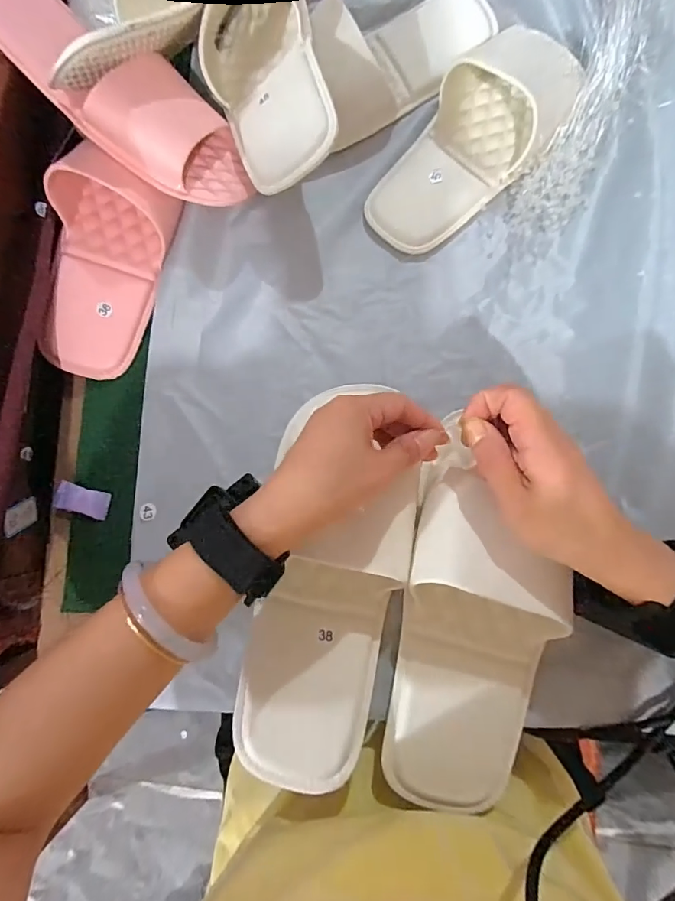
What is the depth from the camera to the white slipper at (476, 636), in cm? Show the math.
Edges: (461, 410), (392, 789)
True size across the line of sight ~ 26.8 cm
Apparent size = sqrt((461 - 392)**2 + (789 - 410)**2) = 385 px
Focal length ~ 440 px
Distance from the camera = focal length * true size / apparent size = 440 * 26.8 / 385 = 30.6 cm
